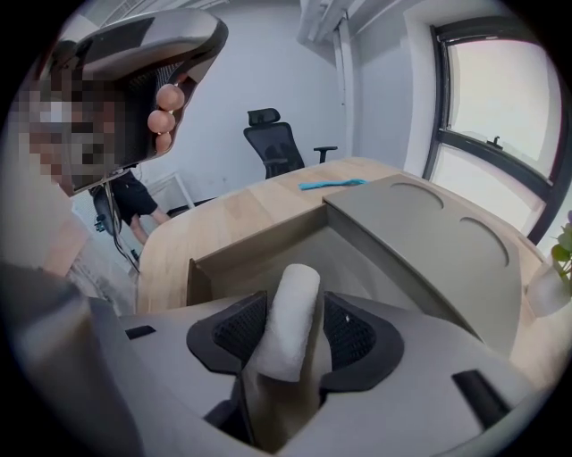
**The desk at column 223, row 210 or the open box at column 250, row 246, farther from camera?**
desk

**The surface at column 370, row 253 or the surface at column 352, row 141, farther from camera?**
surface at column 352, row 141

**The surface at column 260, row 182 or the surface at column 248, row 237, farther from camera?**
surface at column 260, row 182

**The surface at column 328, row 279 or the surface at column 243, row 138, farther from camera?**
surface at column 243, row 138

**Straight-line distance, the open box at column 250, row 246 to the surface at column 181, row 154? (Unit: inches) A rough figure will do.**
88

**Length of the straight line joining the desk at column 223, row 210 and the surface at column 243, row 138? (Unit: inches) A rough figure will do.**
68

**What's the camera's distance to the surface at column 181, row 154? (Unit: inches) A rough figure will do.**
57

